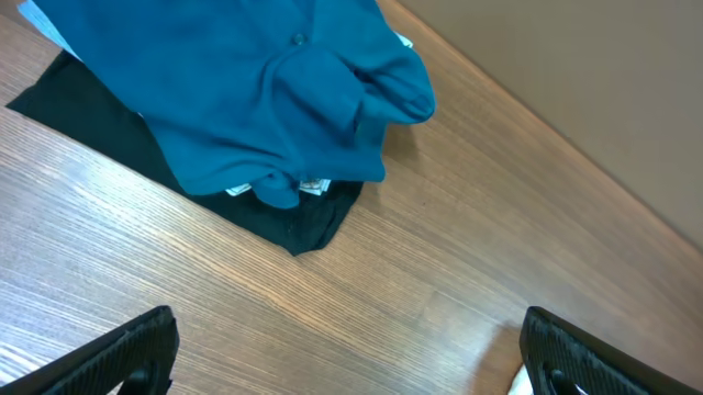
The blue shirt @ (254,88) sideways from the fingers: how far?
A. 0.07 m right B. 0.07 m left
B
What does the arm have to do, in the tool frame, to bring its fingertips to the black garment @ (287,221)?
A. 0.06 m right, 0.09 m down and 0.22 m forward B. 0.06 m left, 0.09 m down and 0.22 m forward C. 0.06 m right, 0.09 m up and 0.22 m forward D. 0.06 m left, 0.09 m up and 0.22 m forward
B
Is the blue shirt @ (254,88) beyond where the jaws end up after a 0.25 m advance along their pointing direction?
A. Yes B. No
B
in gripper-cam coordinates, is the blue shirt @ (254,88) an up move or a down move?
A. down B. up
B
